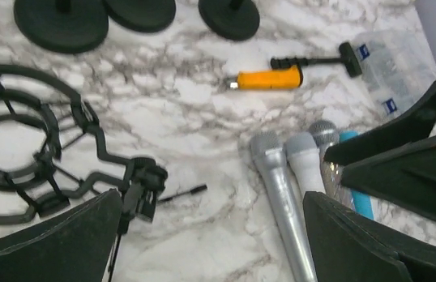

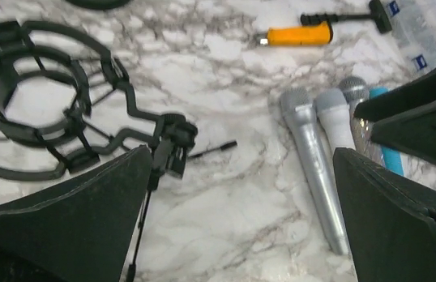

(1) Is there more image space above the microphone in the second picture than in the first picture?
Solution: no
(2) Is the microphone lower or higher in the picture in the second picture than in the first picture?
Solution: higher
